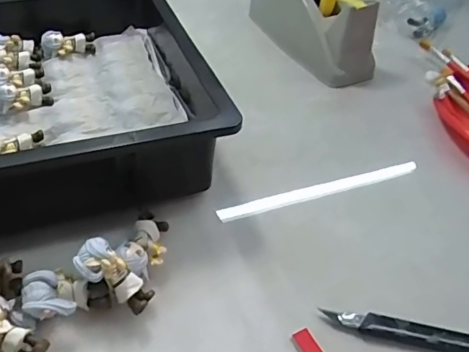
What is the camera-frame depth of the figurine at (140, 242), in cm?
39.1
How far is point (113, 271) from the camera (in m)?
0.336
